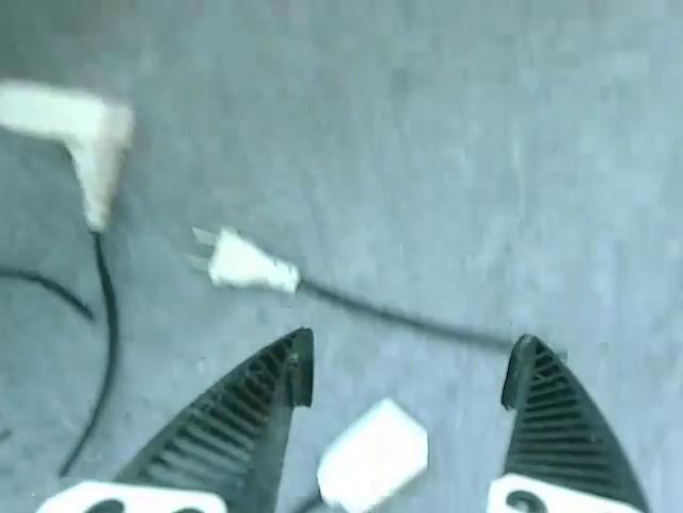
**Question:** Tell me how far into the scene the white outlet socket block located at column 375, row 453 sits, measured from the camera. [inches]
**Answer:** 8.9

**Question:** How far back from the lens is point column 350, row 82 in inches?
**Answer:** 8.9

**Question:** How far does point column 152, row 320 lie from the point of view of this shot in inches?
**Answer:** 9.5

**Question:** Depth estimate for point column 209, row 66, please. [inches]
**Answer:** 9.1

